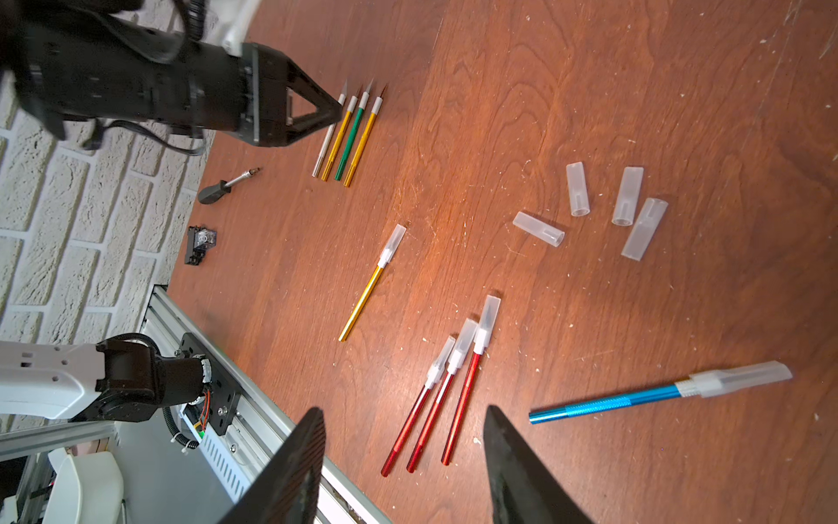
<question>How far is the blue knife at 612,402 beyond where the jaws currently end, along the gripper axis (m)?</question>
<answer>0.076</answer>
<question>How much left-right adjustment before the fingers are lined up with the blue knife at 612,402 (m)? Count right as positive.</question>
<answer>+0.140</answer>
